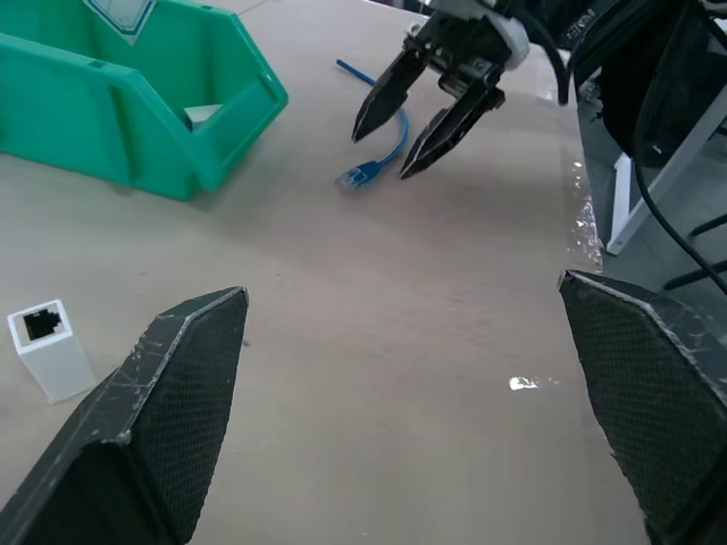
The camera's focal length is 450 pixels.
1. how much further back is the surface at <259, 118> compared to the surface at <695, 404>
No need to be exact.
23 cm
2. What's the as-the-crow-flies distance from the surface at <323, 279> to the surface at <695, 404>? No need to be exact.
18 cm
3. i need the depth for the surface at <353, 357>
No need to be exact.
20 cm
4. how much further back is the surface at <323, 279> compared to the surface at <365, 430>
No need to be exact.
6 cm
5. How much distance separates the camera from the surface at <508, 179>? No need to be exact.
33 cm
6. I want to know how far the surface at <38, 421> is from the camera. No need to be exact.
16 cm
